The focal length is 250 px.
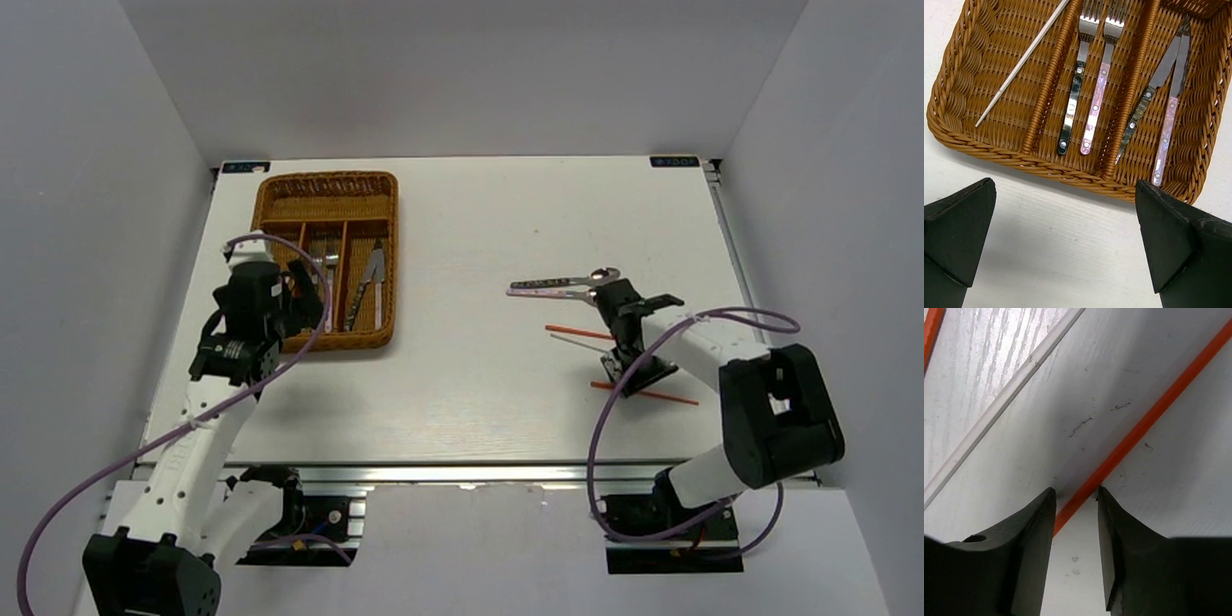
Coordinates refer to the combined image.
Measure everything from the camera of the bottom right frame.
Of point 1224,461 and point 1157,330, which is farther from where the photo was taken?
point 1224,461

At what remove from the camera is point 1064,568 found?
184 millimetres

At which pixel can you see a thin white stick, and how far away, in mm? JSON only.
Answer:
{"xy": [991, 417], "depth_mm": 126}

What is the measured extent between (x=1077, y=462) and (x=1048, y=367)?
51mm

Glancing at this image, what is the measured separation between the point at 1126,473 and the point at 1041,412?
0.057 m

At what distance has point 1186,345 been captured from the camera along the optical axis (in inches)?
4.21

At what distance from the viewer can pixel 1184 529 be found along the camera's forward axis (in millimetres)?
162

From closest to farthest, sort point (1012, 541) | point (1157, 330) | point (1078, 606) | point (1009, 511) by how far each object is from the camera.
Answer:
1. point (1012, 541)
2. point (1157, 330)
3. point (1009, 511)
4. point (1078, 606)

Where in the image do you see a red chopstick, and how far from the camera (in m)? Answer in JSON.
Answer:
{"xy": [1164, 404], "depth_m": 0.120}

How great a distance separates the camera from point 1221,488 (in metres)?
0.145

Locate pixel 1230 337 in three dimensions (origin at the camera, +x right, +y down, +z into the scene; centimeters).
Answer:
(6.5, -5.3, 10.4)

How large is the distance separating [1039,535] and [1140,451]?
6.9 cm

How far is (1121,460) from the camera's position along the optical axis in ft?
0.446

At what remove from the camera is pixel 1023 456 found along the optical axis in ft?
0.449

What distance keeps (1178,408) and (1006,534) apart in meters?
0.096

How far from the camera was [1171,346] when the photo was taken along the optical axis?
0.107 meters

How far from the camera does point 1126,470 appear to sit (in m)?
0.140

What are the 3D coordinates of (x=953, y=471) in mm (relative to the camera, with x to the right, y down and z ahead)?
(-69, 5, 143)

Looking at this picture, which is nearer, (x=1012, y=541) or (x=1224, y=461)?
(x=1012, y=541)
